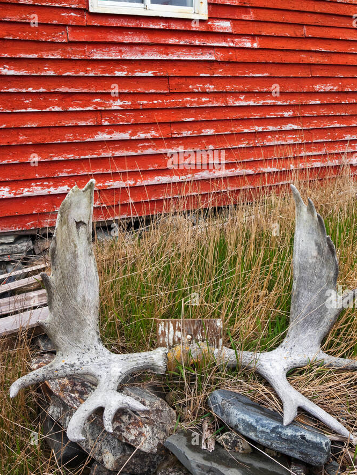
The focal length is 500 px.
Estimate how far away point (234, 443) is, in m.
2.145
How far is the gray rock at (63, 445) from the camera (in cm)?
226.4
